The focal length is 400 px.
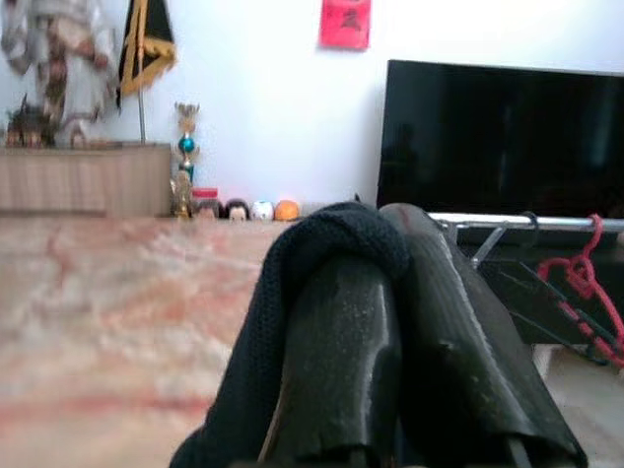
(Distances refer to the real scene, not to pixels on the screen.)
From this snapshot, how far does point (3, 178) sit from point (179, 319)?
889mm

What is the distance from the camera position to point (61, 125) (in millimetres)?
1289

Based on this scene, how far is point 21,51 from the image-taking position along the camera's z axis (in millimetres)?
1229

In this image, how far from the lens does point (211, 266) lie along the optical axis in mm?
634

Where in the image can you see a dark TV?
(499, 135)

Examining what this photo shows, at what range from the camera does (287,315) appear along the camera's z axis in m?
0.071

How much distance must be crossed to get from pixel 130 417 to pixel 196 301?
0.213 metres

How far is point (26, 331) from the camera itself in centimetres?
41.4

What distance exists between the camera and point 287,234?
0.240 feet

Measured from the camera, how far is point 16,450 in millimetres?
260

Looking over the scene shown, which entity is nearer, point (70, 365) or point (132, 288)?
point (70, 365)

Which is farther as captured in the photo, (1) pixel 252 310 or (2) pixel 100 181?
(2) pixel 100 181

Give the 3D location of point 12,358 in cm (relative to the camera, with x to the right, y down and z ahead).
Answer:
(-27.4, 11.3, 36.6)

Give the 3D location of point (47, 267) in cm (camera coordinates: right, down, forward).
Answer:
(-40.1, 5.1, 60.6)

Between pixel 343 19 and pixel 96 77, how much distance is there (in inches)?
34.99

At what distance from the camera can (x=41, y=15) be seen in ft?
3.910

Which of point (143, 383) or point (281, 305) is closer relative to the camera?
point (281, 305)

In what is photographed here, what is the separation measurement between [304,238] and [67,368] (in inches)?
14.65
